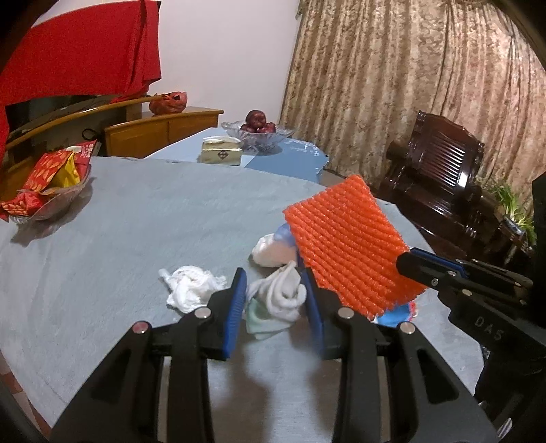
3D dist the spot at pixel column 283, row 46 to the spot at pixel column 194, row 101 (feet): 4
3D dist the spot at pixel column 372, row 62 to the spot at pixel column 242, row 90 (feet): 5
3D dist the spot at pixel column 165, row 101 to the spot at pixel column 207, row 214 (feet): 4
the spot at pixel column 372, row 62 distance to camera (feet): 5
